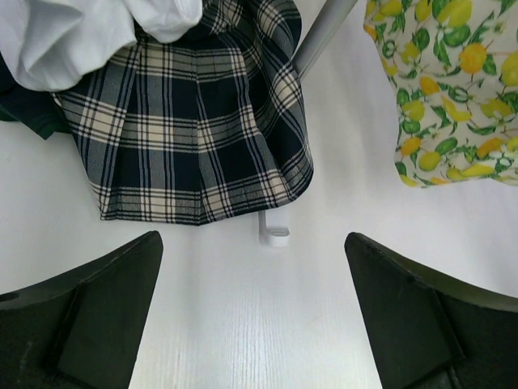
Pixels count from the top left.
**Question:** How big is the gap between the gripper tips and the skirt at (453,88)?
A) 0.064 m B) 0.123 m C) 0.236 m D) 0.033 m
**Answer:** C) 0.236 m

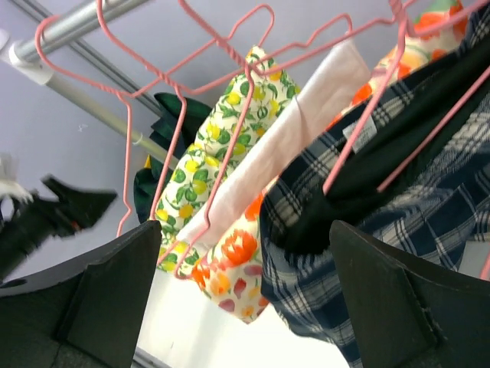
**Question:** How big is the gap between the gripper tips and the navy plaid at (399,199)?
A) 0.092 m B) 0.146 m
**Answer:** B) 0.146 m

